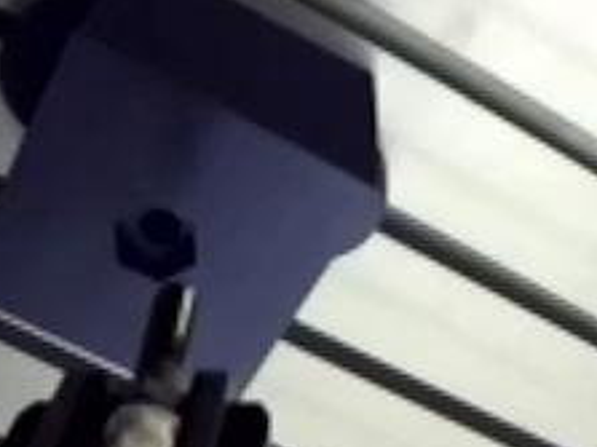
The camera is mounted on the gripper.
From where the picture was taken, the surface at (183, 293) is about 8in away.
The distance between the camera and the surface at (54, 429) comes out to 6in.
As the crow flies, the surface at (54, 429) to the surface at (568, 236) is 8in.
